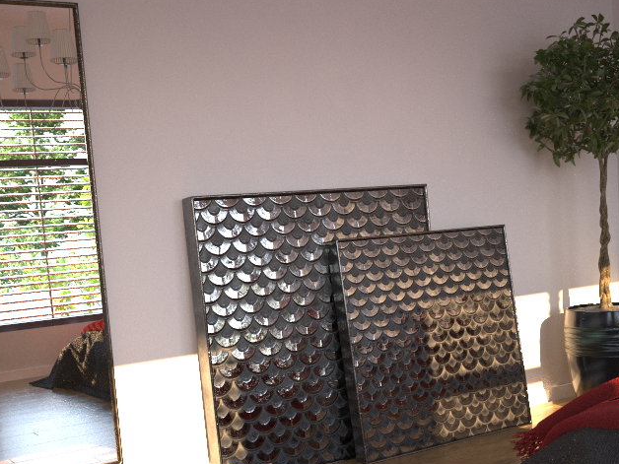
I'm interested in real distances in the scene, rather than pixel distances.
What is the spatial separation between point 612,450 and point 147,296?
6.52 feet

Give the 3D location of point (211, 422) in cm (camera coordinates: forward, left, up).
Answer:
(365, 42, -81)

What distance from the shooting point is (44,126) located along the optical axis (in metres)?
3.43

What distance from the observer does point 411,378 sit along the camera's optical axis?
4.03 meters

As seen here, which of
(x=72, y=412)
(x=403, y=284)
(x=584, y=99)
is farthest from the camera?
(x=584, y=99)

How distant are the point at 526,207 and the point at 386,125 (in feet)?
3.31

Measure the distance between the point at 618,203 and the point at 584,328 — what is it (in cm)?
106

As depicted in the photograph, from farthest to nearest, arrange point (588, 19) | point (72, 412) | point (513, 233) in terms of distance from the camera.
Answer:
point (588, 19), point (513, 233), point (72, 412)

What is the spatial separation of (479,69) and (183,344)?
2.13m

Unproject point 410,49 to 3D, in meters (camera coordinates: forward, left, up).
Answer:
(4.38, -0.49, 0.89)

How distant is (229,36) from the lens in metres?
3.87

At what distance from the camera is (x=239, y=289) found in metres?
3.74

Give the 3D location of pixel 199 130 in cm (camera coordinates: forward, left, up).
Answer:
(378, 47, 43)

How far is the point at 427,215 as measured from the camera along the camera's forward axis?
14.1 feet

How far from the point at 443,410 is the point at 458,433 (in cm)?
15

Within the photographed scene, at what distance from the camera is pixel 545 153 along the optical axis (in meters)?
4.85

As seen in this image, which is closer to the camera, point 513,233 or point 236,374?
point 236,374

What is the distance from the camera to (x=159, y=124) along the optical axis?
145 inches

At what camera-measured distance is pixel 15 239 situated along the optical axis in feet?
11.0

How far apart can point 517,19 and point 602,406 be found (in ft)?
8.73

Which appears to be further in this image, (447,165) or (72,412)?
(447,165)

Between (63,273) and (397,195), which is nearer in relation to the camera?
(63,273)

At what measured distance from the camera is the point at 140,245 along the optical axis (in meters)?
3.63
